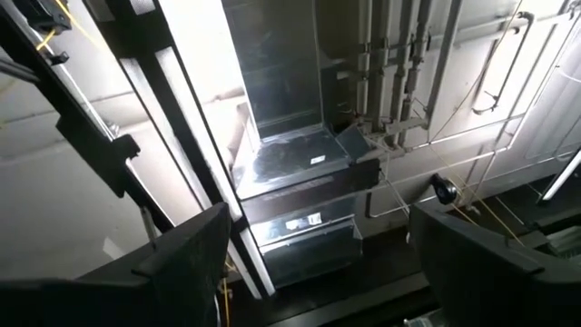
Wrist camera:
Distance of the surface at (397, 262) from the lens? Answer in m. Roughly 3.652 metres
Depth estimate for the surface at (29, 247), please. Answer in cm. Roughly 271.9 centimetres
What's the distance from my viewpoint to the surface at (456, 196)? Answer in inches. Roughly 135.3 inches
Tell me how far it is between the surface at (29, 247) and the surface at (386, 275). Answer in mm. Roughly 3711 millimetres
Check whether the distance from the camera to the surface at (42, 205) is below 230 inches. Yes
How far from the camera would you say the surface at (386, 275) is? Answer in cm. Roughly 355.5 centimetres
